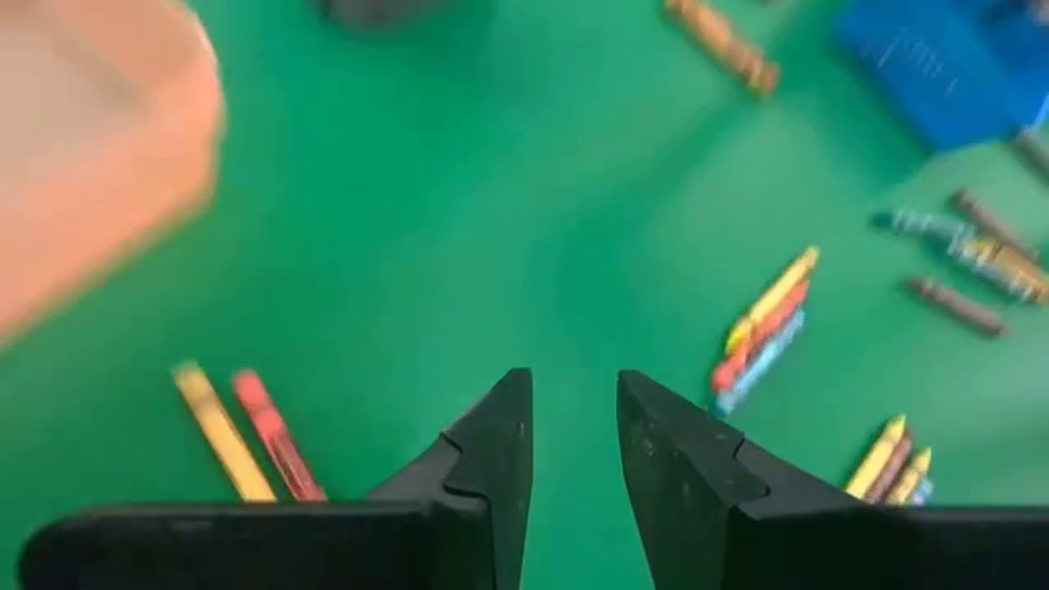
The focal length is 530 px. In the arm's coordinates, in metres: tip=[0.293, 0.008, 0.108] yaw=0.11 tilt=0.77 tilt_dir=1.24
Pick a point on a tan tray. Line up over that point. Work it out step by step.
Tan tray: pixel (110, 95)
Where the gripper would land: (445, 436)
Gap right in the image: about -0.136 m
Gap up in the image: about 0.120 m
Image right, in the arm's axes = (cos(yaw), sin(yaw)) = (cos(0.11), sin(0.11)) = (0.994, 0.110)
Image up, in the arm's axes = (-sin(yaw), cos(yaw)) = (-0.110, 0.994)
Move = gap right * image right + gap up * image up = -0.136 * (0.994, 0.110) + 0.120 * (-0.110, 0.994) = (-0.148, 0.104) m
Target = tip + move = (0.293, 0.008) + (-0.148, 0.104) = (0.145, 0.112) m
Length of the move = sqrt((-0.148)^2 + 0.104^2) = 0.181 m
Lined up to begin with (within 0.02 m)? 0.181 >= 0.02, so no
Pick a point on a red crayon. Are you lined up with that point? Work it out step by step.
Red crayon: pixel (256, 402)
Where the gripper would land: (445, 436)
Gap right in the image: about -0.068 m
Gap up in the image: about 0.009 m
Image right, in the arm's axes = (cos(yaw), sin(yaw)) = (cos(0.11), sin(0.11)) = (0.994, 0.110)
Image up, in the arm's axes = (-sin(yaw), cos(yaw)) = (-0.110, 0.994)
Move = gap right * image right + gap up * image up = -0.068 * (0.994, 0.110) + 0.009 * (-0.110, 0.994) = (-0.069, 0.001) m
Target = tip + move = (0.293, 0.008) + (-0.069, 0.001) = (0.224, 0.009) m
Length of the move = sqrt((-0.069)^2 + 0.001^2) = 0.069 m
Lined up (within 0.02 m)? 0.069 >= 0.02, so no
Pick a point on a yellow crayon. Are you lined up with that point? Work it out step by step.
Yellow crayon: pixel (876, 459)
Where the gripper would land: (445, 436)
Gap right in the image: about 0.229 m
Gap up in the image: about -0.005 m
Image right, in the arm's axes = (cos(yaw), sin(yaw)) = (cos(0.11), sin(0.11)) = (0.994, 0.110)
Image up, in the arm's axes = (-sin(yaw), cos(yaw)) = (-0.110, 0.994)
Move = gap right * image right + gap up * image up = 0.229 * (0.994, 0.110) + (-0.005) * (-0.110, 0.994) = (0.228, 0.020) m
Target = tip + move = (0.293, 0.008) + (0.228, 0.020) = (0.521, 0.028) m
Length of the move = sqrt(0.228^2 + 0.020^2) = 0.229 m
Lined up (within 0.02 m)? 0.229 >= 0.02, so no
